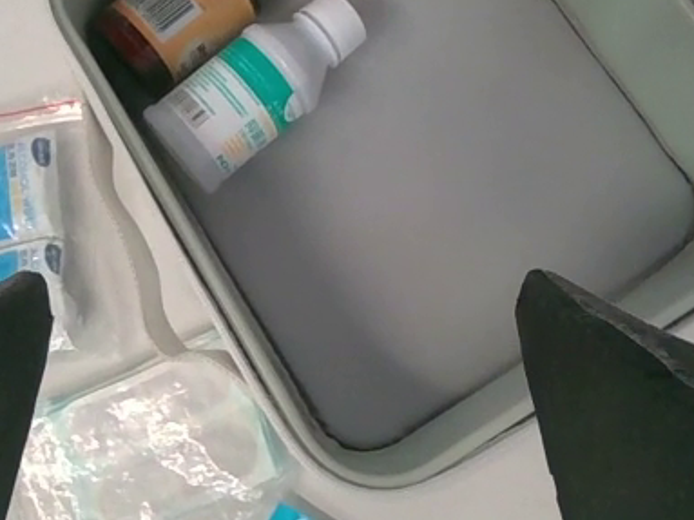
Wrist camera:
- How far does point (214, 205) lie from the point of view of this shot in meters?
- 0.353 meters
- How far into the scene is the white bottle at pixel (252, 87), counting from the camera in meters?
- 0.314 meters
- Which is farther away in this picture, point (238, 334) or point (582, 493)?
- point (238, 334)
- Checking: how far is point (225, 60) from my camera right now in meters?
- 0.318 meters
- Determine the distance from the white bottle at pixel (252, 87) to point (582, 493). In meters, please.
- 0.231 meters
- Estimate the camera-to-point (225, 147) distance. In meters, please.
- 0.315 meters
